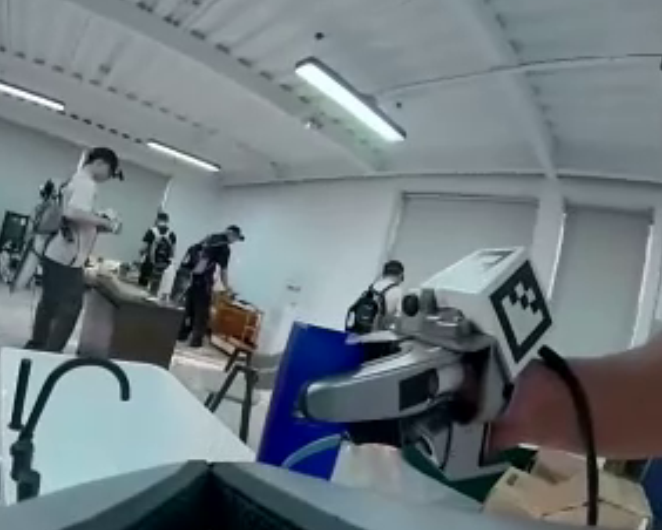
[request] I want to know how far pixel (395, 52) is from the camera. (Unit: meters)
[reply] about 2.557 m
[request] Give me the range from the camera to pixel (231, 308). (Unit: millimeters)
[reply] about 4941 mm
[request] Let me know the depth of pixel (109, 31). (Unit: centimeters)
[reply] about 252.1 cm
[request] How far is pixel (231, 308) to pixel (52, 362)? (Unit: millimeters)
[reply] about 3900 mm
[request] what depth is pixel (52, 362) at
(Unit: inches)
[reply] about 41.8 in
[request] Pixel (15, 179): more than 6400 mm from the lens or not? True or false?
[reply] false
